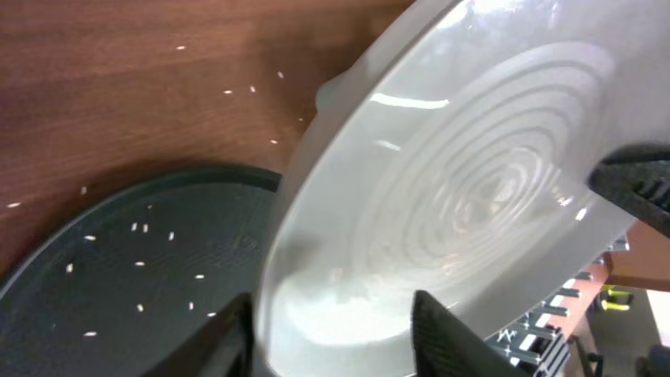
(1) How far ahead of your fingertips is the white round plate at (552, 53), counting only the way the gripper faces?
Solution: Roughly 5.0 centimetres
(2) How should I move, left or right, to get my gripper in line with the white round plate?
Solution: Right
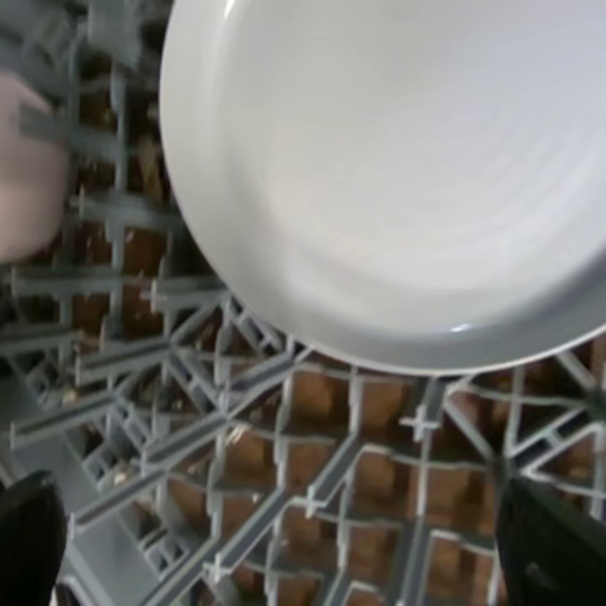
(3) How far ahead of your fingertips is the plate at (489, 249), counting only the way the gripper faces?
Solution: Roughly 12.6 centimetres
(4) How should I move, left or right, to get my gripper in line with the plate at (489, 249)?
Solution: Right
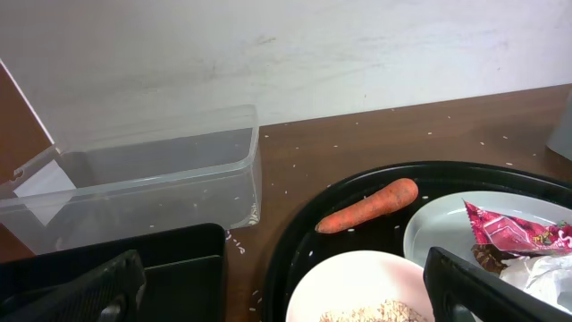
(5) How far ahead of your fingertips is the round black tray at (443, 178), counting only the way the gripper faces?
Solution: Roughly 25.9 centimetres
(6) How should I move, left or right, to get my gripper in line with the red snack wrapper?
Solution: Right
